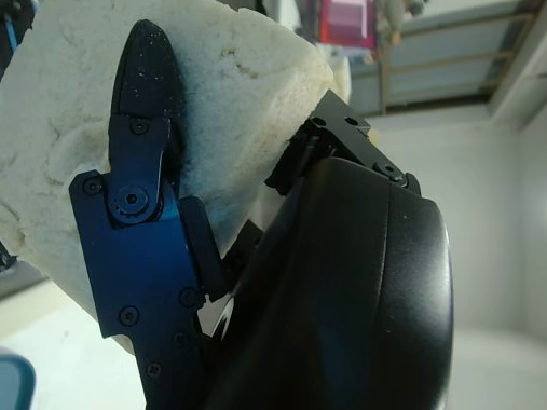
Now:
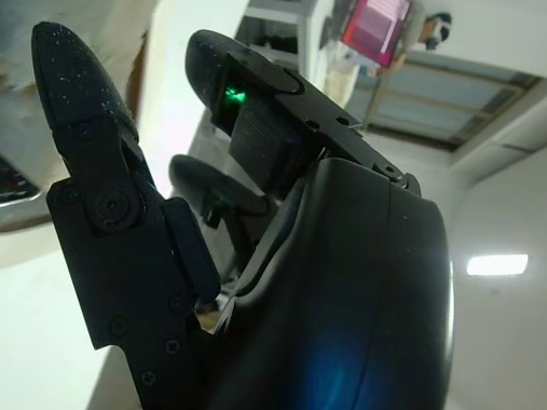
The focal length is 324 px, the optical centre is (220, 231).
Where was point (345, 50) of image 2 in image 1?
[329, 49]
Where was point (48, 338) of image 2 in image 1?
[110, 404]
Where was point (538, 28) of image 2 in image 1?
out of view
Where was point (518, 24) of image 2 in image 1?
out of view
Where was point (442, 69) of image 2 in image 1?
[439, 28]
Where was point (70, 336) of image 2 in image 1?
[133, 398]
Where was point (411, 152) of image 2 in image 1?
[442, 117]
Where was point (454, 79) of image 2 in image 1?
[456, 32]
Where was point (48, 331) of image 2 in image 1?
[108, 398]
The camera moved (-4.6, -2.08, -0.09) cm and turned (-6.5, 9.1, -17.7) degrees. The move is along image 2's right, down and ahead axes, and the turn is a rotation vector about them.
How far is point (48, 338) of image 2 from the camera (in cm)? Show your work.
Same point in image 1: (110, 404)
Lens distortion: small
With the camera's turn undone = (110, 404) rotated by (6.5, -9.1, 17.7) degrees = (12, 322)
Shift in x = 12 - 48 = -36 px
Pixels from centre = 12 - 220 = -208 px
Depth = (focal length × move right - pixels from centre × move ahead) / shift = (324 × (-4.6) - (-208) × (-0.09)) / (-36) = (-1490.4 - 18.72) / (-36) = -1509.12 / (-36) = 41.9 cm
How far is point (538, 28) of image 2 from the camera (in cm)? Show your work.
Same point in image 1: out of view, so can't triangulate
Depth by eye ≈ 186.2 cm
